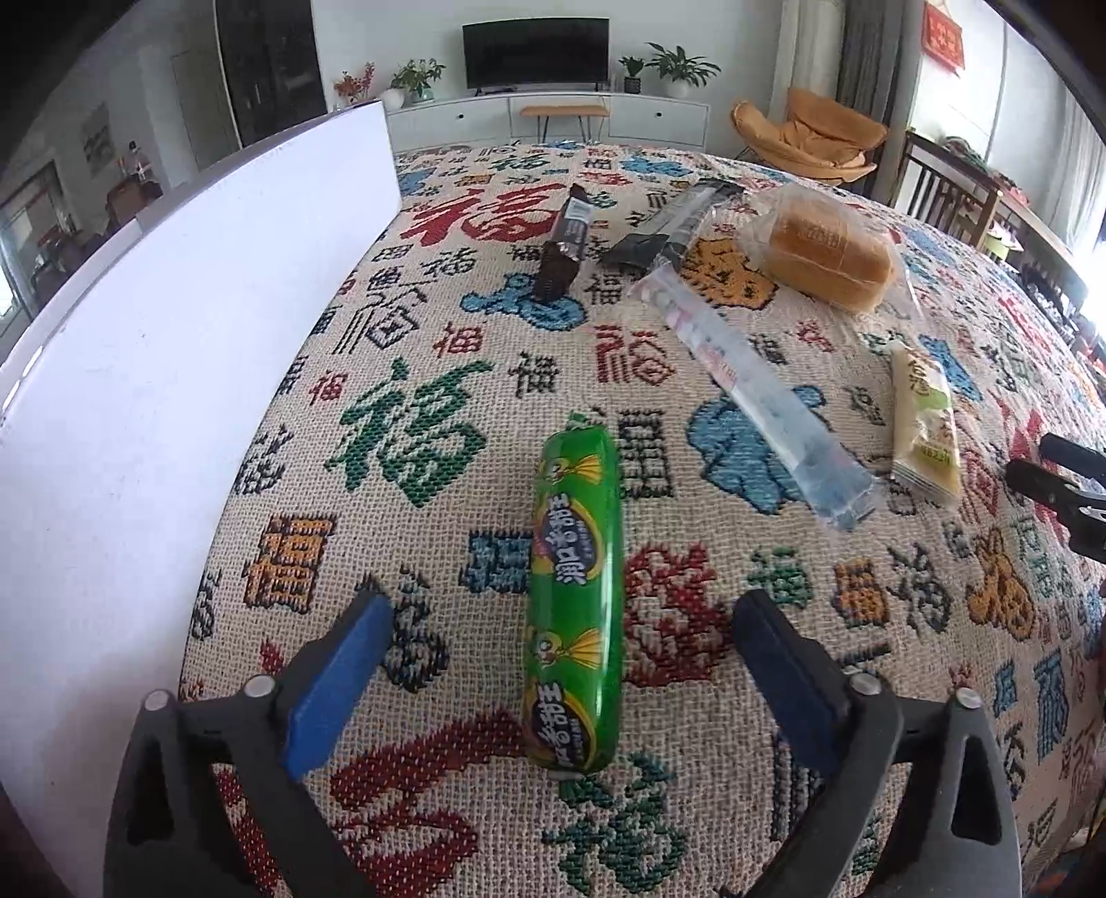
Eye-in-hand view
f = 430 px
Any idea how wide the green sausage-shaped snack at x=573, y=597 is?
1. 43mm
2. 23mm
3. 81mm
2

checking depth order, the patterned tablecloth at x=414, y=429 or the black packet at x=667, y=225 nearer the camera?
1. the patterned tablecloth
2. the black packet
1

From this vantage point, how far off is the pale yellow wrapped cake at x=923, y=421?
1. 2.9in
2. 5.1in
2

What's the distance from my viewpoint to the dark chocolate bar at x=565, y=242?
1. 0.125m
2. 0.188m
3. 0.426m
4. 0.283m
2

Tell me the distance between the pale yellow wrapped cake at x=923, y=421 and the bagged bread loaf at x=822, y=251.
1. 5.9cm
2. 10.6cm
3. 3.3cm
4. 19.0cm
2

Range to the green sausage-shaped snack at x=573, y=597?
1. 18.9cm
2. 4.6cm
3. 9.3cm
3

